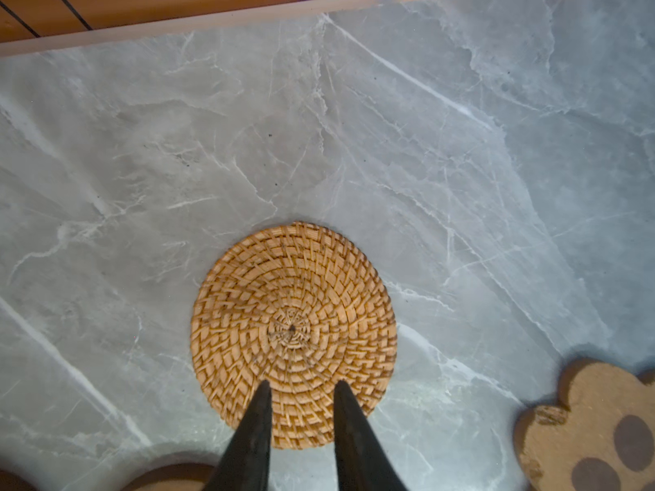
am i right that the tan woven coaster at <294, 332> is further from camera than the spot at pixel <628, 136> no
